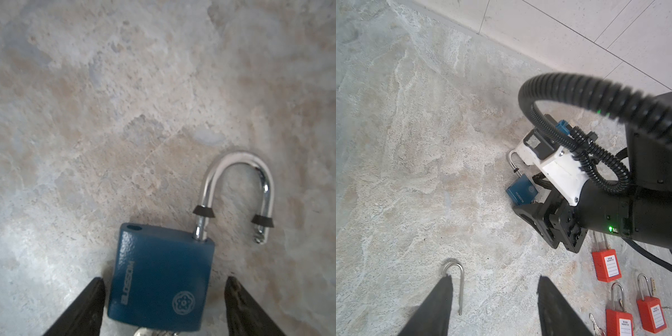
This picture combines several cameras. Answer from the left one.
<question>Estimate the vertical offset, in the gripper's frame, from the end-effector axis to the blue padlock at (163, 276). Tell me briefly.</question>
<answer>You need 1.5 cm up.</answer>
<question>How far laterally do the gripper fingers have to travel to be aligned with the blue padlock at (163, 276)? Tell me briefly.</question>
<answer>0.2 cm to the right.</answer>
